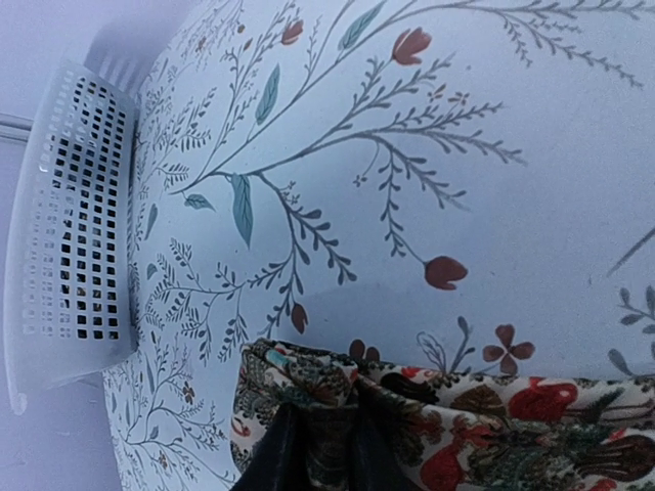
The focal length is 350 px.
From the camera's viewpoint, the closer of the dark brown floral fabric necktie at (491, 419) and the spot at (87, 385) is the dark brown floral fabric necktie at (491, 419).
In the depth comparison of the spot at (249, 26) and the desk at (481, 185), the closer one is the desk at (481, 185).
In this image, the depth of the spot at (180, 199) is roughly 20.9 cm.
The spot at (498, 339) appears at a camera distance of 7.6 cm.
